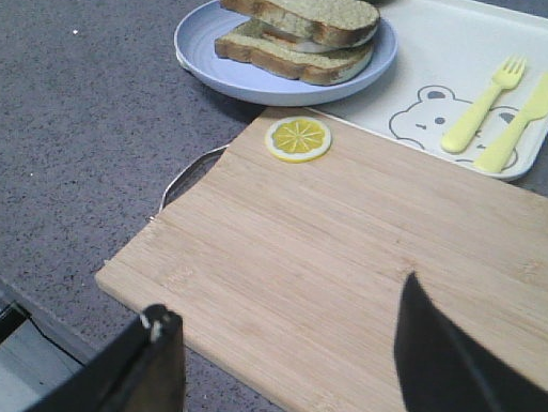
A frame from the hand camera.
distance from camera to the spot at pixel (478,67) (cm) ... 54.3
depth at the spot at pixel (286,345) (cm) ... 33.9
farther of the spot at pixel (346,30) and the spot at pixel (312,390) ... spot at pixel (346,30)
the spot at pixel (433,1) depth estimate (cm) ... 63.1
real distance the spot at pixel (478,67) to the spot at pixel (433,1) (cm) ... 13.7
sensor-to-spot at pixel (193,27) distance (cm) ... 56.0
